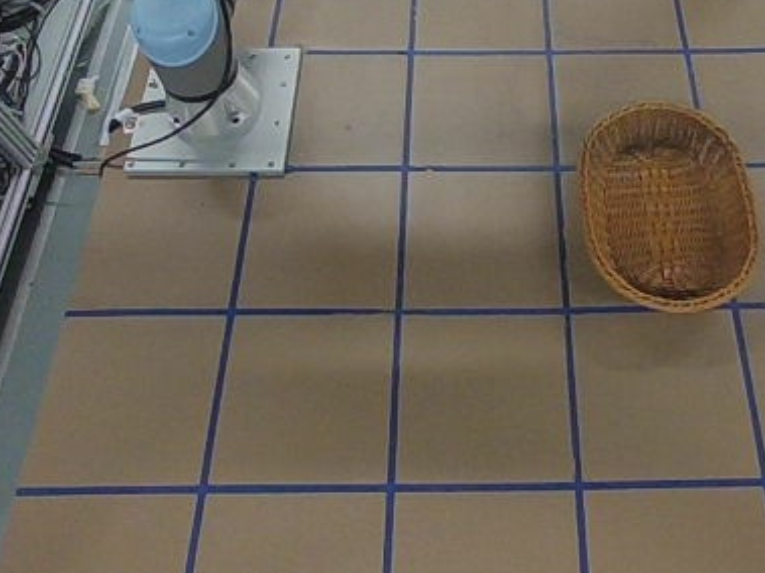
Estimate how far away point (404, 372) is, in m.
1.018
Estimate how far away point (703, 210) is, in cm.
112.0
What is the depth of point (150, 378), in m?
1.018
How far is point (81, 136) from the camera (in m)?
2.191
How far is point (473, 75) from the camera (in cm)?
127.2
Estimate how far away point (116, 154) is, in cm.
119.2
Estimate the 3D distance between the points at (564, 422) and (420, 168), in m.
0.450
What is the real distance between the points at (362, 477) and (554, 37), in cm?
79.1
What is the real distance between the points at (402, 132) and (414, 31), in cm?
21.8
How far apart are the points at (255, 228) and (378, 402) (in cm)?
33.5
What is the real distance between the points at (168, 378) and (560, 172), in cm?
64.8
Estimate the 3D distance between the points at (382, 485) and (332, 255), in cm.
34.0
